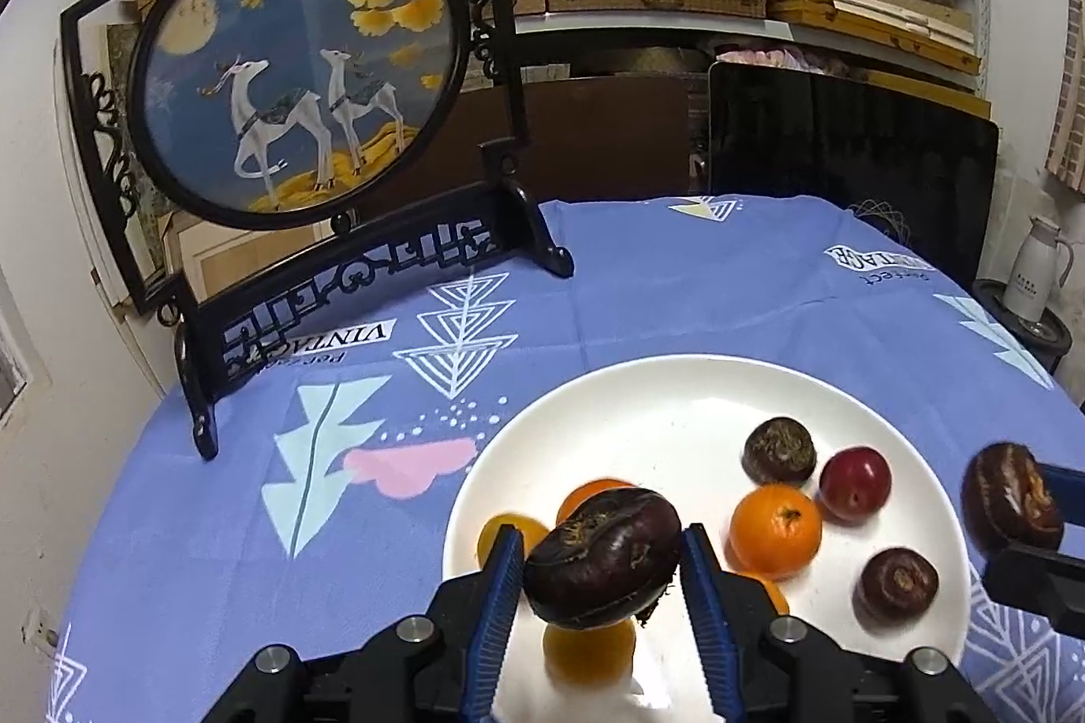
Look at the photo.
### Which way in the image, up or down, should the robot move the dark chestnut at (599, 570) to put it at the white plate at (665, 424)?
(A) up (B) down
A

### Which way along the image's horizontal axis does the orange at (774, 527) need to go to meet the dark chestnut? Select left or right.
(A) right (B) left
B

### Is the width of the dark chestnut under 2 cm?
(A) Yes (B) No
B

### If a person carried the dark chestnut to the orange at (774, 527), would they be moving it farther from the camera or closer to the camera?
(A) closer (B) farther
B

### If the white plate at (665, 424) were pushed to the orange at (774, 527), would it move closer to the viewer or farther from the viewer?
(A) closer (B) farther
A

